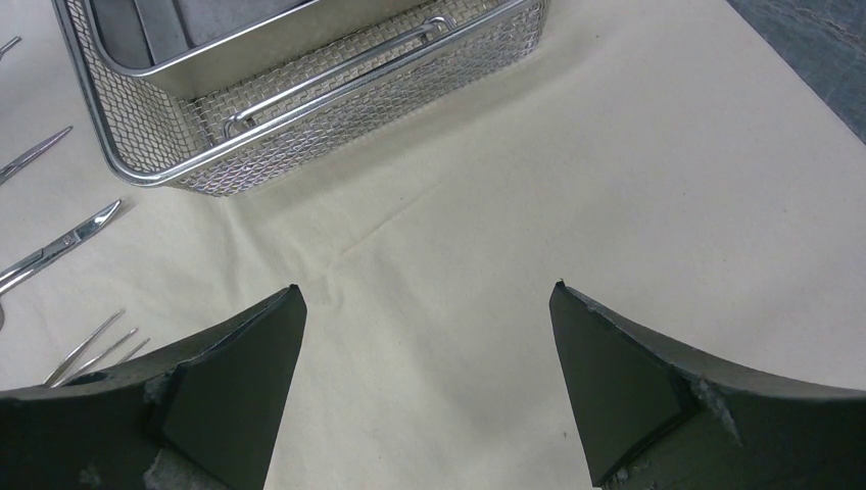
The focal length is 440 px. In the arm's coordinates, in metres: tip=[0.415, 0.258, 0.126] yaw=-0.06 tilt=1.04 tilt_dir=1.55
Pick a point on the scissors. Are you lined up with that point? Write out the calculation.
Scissors: at (37, 260)
Spot straight below the gripper: (439, 303)
Error right in the picture ~ -0.264 m
Error up in the picture ~ 0.028 m
Picture right, in the arm's axes = (cos(yaw), sin(yaw)) = (cos(-0.06), sin(-0.06)) = (0.998, -0.060)
Picture up, in the arm's axes = (-sin(yaw), cos(yaw)) = (0.060, 0.998)
Move = error right * picture right + error up * picture up = -0.264 * (0.998, -0.060) + 0.028 * (0.060, 0.998) = (-0.262, 0.044) m
Target = tip + move = (0.415, 0.258) + (-0.262, 0.044) = (0.153, 0.302) m
Distance to move = sqrt((-0.262)**2 + 0.044**2) = 0.266 m
Lined up (within 0.02 m)? 0.266 >= 0.02, so no
